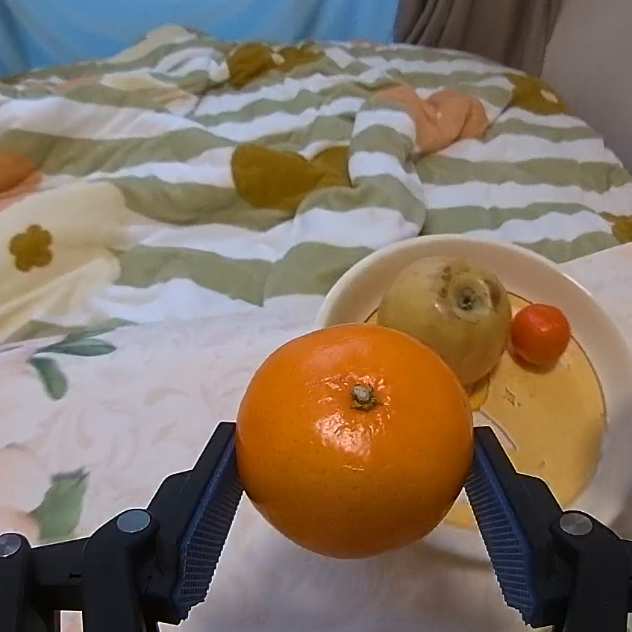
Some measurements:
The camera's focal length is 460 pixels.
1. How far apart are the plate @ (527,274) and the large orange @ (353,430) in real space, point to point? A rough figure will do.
Around 24 centimeters
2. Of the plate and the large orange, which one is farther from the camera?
The plate
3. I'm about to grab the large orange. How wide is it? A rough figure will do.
Around 5 centimeters
